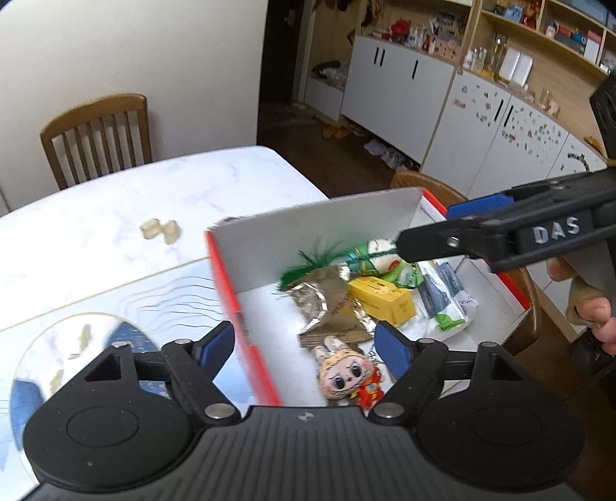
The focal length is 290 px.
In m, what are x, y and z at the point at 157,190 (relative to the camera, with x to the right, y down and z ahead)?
(-0.259, -0.115, 0.449)

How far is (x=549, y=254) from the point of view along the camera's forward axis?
0.085 m

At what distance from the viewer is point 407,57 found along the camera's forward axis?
5.260 ft

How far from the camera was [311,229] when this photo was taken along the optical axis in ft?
1.032

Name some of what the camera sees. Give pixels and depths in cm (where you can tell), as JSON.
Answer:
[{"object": "big-eyed bunny doll", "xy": [346, 374], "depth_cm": 24.4}, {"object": "printed blue mat", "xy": [115, 308], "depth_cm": 29.2}, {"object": "small yellow carton", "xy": [385, 301], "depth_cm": 28.6}, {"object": "crumpled foil packet", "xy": [327, 296], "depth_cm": 29.1}, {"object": "green tassel", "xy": [308, 265]}, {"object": "white plastic packet", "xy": [446, 292], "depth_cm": 29.3}]

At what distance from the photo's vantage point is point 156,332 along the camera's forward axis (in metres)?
0.284

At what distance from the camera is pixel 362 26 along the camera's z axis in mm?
1819

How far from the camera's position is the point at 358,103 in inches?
86.43

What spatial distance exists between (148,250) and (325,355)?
0.276 metres

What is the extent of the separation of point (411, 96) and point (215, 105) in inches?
54.85

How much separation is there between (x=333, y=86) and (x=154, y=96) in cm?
193.3

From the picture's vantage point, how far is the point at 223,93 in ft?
3.550

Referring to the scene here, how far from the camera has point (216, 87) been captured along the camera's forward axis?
1.042 m

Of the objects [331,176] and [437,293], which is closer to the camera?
[437,293]

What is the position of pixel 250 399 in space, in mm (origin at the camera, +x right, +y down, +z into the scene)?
(-54, 138, 253)

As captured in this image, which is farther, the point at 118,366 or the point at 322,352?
the point at 322,352

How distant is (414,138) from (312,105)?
1322mm
